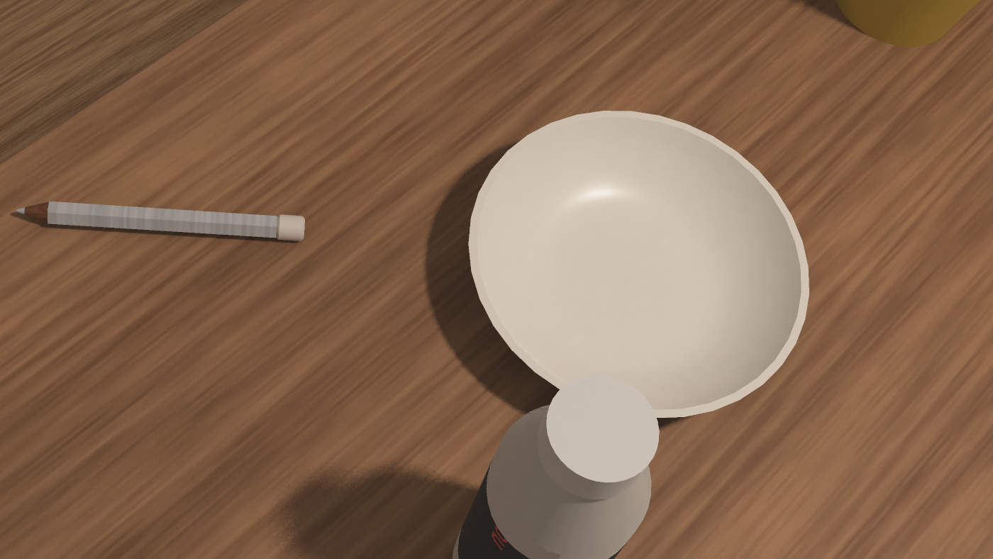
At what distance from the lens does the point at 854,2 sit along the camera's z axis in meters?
0.61

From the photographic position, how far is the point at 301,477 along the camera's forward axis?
19.00 inches

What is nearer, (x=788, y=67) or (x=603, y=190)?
(x=603, y=190)

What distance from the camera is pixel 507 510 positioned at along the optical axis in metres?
0.40

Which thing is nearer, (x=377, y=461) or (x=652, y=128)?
(x=377, y=461)

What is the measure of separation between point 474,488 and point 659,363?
0.08 m

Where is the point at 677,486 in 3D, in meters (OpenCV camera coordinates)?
(0.063, 0.072, 0.503)

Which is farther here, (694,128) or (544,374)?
(694,128)

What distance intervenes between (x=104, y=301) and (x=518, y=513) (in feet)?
0.61

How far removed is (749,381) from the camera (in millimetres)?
499

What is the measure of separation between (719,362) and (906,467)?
78 millimetres

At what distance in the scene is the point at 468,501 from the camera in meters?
0.49

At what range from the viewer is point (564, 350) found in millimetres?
514

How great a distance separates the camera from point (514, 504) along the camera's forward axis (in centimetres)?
39.4

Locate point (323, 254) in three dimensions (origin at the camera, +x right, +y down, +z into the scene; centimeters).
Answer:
(-6.3, -0.9, 52.3)

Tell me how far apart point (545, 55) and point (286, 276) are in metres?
0.15

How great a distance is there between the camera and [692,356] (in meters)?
0.52

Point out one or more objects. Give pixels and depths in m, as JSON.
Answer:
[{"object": "bottle", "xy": [567, 477], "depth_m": 0.371}]
